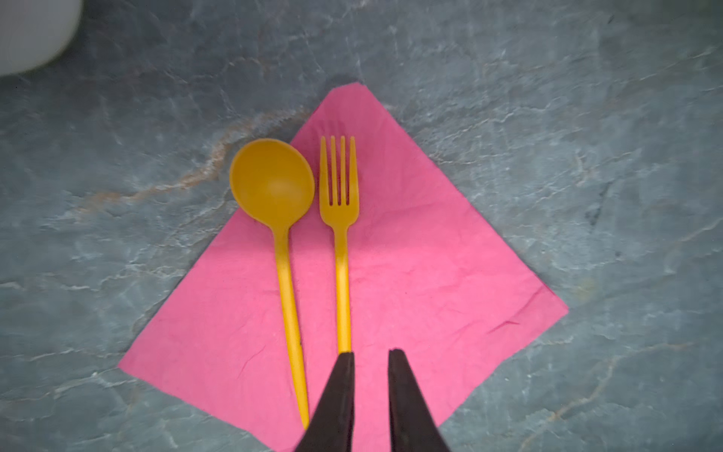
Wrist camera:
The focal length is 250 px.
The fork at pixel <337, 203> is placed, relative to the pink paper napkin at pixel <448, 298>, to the left in this shot.
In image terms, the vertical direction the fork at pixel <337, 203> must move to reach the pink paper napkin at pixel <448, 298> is down.
